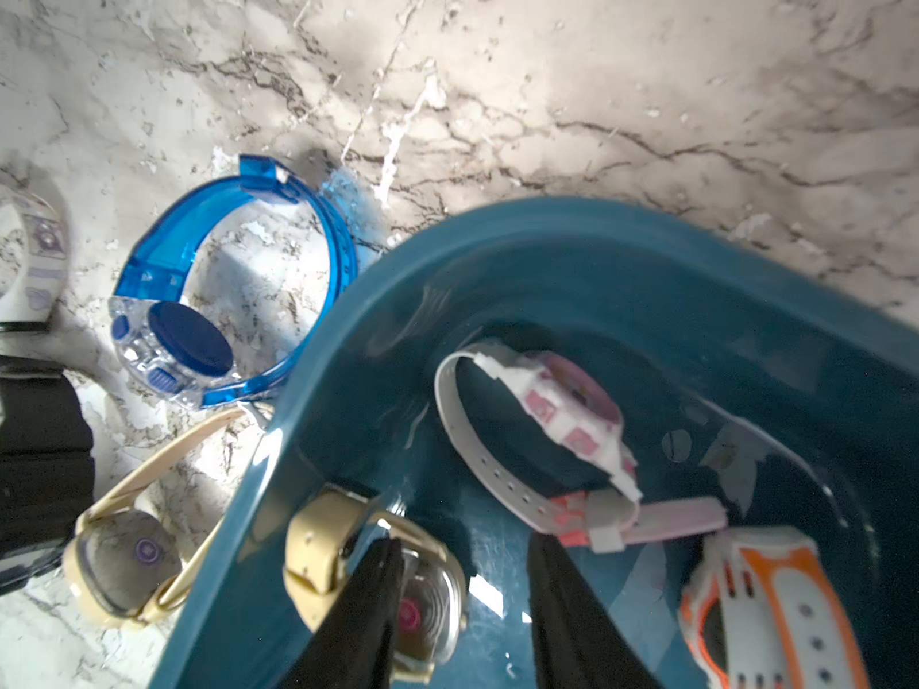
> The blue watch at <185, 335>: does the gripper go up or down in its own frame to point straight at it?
up
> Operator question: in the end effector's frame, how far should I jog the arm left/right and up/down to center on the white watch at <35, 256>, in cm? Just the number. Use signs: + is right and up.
[-16.1, 4.9]
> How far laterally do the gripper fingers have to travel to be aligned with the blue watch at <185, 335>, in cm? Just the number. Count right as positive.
-8.9
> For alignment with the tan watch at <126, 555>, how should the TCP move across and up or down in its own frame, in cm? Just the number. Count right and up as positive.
[-11.4, -3.4]
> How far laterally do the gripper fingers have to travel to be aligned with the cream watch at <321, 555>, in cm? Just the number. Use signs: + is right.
-2.8
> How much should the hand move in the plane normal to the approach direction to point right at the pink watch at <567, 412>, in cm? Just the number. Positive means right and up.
[2.8, 3.1]
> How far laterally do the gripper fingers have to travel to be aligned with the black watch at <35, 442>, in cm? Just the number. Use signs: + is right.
-14.5
